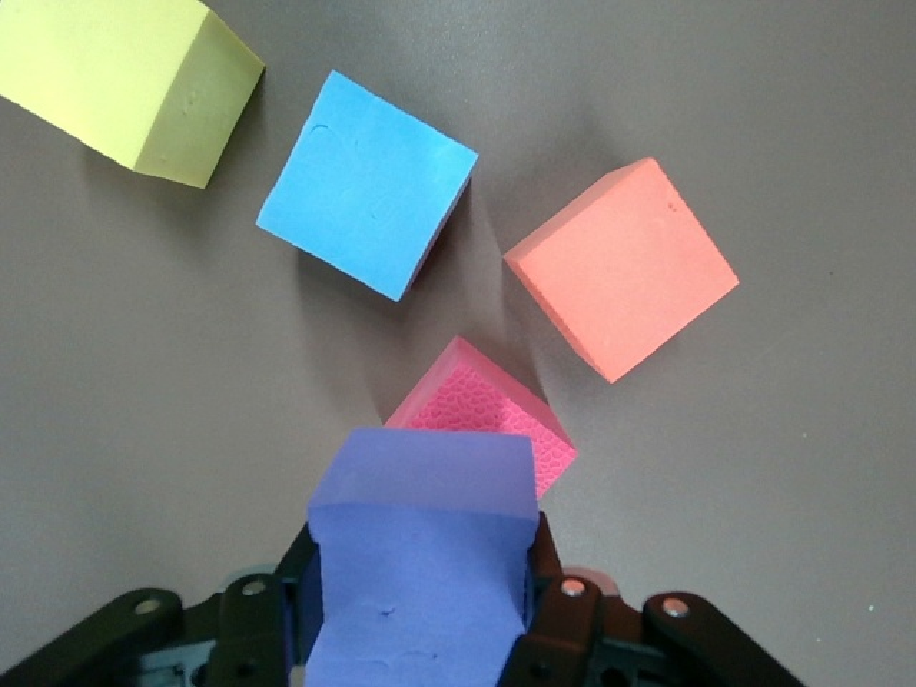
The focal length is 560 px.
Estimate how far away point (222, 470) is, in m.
0.278
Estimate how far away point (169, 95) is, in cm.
19.3
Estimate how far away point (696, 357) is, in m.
0.274
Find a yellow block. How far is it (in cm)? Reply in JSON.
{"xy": [148, 79], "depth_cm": 18.9}
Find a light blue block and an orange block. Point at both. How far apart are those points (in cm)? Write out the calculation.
Light blue block: at (369, 185), depth ≈ 19.9 cm
Orange block: at (621, 268), depth ≈ 20.6 cm
Gap across the image ≈ 9.7 cm
Depth gap = 20.6 − 19.9 = 0.7 cm
Straight-line distance = √(gap across the image² + depth gap²) = √(9.7² + 0.7²) = 9.7 cm
